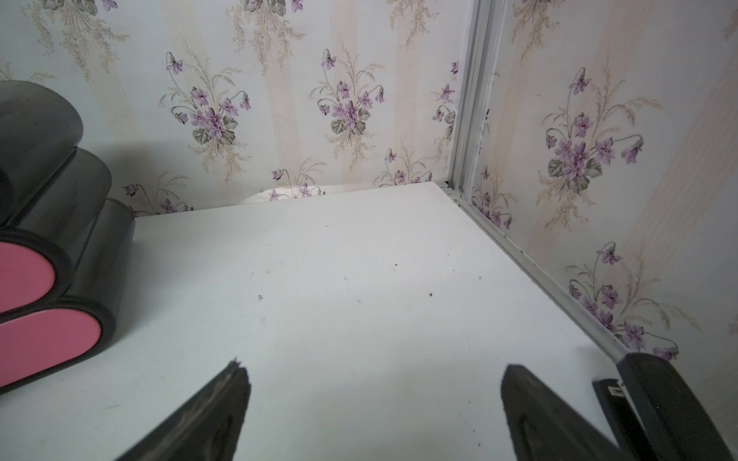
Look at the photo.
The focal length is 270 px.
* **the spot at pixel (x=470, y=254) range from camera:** 34 cm.
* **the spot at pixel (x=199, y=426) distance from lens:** 7 cm.
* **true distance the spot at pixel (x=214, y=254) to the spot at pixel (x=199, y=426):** 31 cm.
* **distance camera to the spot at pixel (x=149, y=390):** 21 cm.
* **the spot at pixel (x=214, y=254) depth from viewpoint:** 34 cm.
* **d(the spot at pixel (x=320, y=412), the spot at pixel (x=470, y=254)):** 24 cm.
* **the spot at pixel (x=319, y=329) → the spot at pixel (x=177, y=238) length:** 26 cm.
